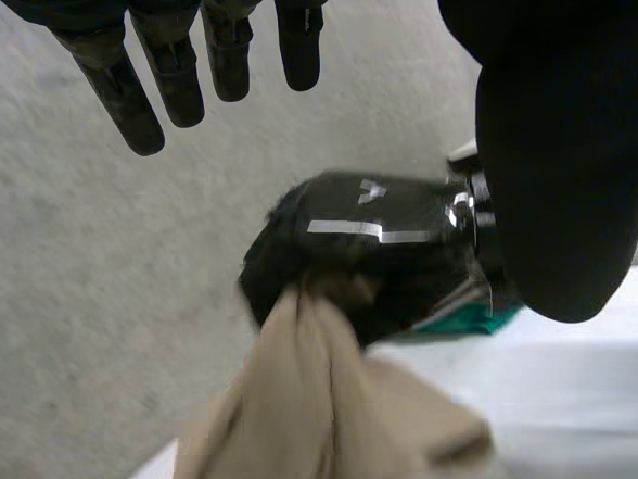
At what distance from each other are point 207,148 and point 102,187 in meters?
0.228

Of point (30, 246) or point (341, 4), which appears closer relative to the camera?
point (30, 246)

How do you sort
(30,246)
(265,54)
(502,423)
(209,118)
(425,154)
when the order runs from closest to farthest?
(502,423) < (30,246) < (209,118) < (265,54) < (425,154)

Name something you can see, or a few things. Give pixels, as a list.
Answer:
- tan cloth [322,419]

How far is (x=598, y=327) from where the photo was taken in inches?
19.53

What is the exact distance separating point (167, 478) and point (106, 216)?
0.385 metres

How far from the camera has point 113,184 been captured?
0.663 meters

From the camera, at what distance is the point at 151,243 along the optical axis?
691 millimetres

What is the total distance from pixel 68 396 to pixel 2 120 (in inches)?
15.04

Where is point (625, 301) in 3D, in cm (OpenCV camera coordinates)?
(38.0, 7.7, 52.6)

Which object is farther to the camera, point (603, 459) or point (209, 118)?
point (209, 118)

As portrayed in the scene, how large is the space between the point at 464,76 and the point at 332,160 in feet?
4.202

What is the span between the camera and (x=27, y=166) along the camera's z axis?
22.68 inches

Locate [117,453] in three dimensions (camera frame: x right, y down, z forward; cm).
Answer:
(-28.5, 30.3, 58.7)

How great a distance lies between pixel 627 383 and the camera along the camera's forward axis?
398 millimetres

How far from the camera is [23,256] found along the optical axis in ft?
1.806

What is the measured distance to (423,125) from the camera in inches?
62.42

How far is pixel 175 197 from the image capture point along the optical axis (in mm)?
742
